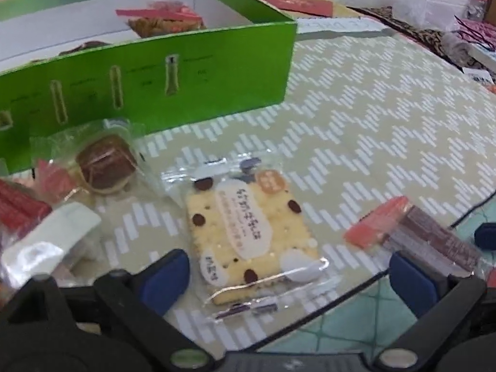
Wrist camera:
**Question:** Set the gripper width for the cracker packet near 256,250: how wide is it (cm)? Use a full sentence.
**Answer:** The physical width of the cracker packet near 256,250 comes out to 5.8 centimeters.

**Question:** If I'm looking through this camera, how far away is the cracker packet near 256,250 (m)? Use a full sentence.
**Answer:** The depth of the cracker packet near 256,250 is 0.162 meters.

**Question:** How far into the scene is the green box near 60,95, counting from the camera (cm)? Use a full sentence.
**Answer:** The range from the camera to the green box near 60,95 is 16.8 centimeters.

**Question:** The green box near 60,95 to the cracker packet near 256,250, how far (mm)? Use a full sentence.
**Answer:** The distance of the green box near 60,95 from the cracker packet near 256,250 is about 141 millimeters.

